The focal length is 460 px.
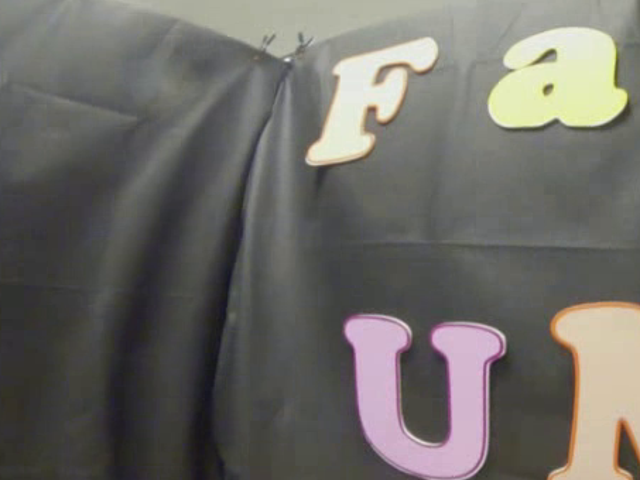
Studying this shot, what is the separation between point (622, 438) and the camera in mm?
437

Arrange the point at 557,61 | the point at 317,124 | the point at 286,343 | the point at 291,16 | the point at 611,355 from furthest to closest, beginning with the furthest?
1. the point at 291,16
2. the point at 317,124
3. the point at 286,343
4. the point at 557,61
5. the point at 611,355

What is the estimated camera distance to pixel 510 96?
0.712 metres

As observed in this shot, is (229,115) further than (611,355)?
Yes

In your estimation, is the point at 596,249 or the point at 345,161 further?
the point at 345,161

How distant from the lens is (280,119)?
111.7 cm

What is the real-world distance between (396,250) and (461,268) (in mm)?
130

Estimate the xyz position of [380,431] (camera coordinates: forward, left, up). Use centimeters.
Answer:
(71.1, -8.4, -36.2)

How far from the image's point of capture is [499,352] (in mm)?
589

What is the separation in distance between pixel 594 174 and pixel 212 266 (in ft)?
2.456

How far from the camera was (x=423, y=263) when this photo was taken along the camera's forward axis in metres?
0.721

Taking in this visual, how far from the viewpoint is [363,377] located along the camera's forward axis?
74.9cm

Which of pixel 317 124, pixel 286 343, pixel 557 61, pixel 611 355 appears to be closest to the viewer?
pixel 611 355

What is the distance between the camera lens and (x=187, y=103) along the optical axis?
3.385 ft

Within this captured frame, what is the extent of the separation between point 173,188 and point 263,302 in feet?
1.121

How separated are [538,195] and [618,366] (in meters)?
0.307

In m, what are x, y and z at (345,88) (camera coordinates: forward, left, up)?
(1.001, -0.029, 0.388)

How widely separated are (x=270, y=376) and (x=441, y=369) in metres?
0.366

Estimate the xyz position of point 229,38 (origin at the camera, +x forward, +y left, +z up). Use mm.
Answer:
(1151, 305, 620)

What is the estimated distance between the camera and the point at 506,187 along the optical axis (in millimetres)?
660

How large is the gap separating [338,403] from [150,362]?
0.380 m

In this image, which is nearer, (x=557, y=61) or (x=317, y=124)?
(x=557, y=61)

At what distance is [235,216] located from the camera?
3.384 feet
